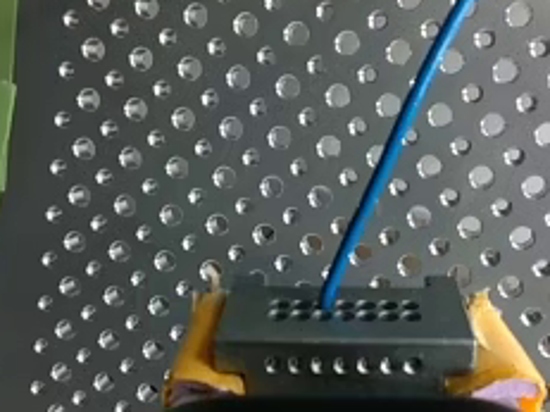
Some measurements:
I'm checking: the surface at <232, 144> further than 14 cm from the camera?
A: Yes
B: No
A: Yes
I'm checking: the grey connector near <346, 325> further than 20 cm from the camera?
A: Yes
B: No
B: No
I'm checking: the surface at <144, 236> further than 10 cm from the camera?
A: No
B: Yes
B: Yes
